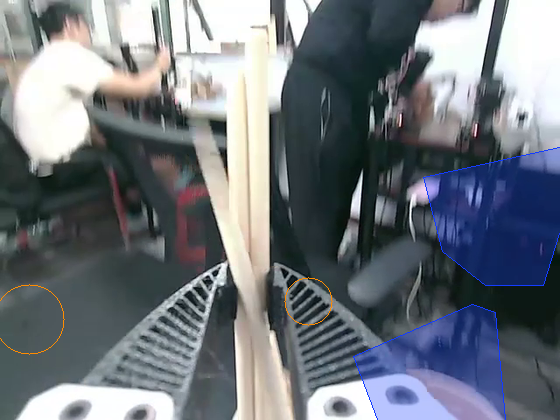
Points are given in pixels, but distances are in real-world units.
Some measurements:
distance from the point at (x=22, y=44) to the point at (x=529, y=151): 2.7 meters
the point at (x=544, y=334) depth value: 1.4 meters
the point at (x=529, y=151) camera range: 1.3 meters
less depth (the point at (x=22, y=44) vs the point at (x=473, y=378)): The point at (x=473, y=378)
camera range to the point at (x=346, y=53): 1.0 meters
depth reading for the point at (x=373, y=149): 1.3 meters
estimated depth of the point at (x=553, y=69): 1.3 meters
